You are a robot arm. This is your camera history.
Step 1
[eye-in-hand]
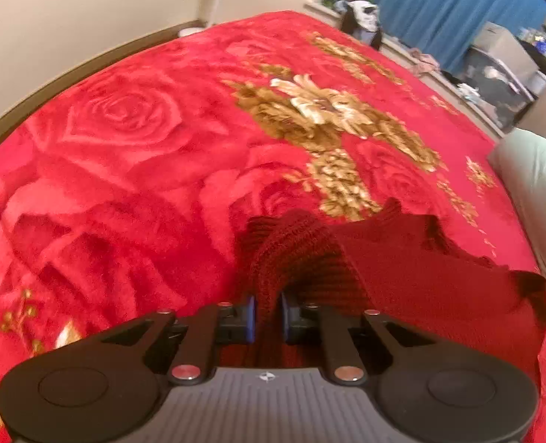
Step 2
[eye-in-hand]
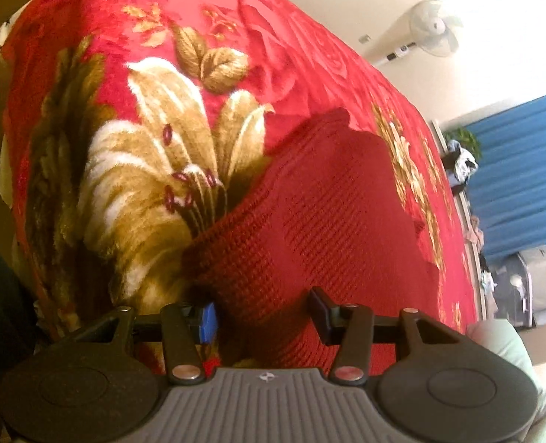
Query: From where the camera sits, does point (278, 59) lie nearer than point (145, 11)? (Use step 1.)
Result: yes
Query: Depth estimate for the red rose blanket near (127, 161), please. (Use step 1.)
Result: approx. 242 millimetres
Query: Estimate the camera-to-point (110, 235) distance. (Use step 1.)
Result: approx. 195 millimetres
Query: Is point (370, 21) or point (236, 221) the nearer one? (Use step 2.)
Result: point (236, 221)
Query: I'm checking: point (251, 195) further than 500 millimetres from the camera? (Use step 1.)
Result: no
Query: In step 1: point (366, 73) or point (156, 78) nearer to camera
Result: point (156, 78)
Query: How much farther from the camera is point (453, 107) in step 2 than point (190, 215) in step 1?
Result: 1397 millimetres
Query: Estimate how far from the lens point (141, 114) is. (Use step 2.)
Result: approx. 140 millimetres
